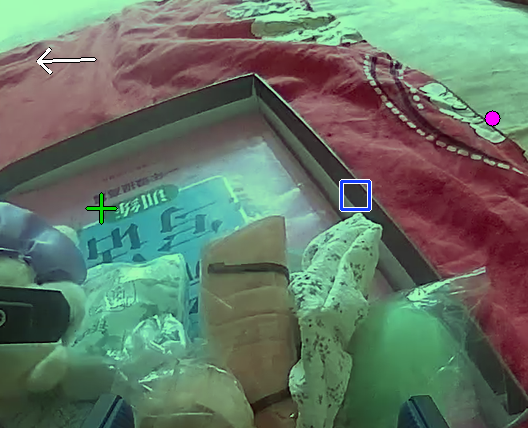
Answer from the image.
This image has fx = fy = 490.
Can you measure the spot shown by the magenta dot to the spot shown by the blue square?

15.1 centimetres.

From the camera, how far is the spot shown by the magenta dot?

32.9 centimetres.

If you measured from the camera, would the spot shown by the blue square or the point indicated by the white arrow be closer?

The spot shown by the blue square.

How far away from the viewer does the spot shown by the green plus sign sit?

31.8 centimetres.

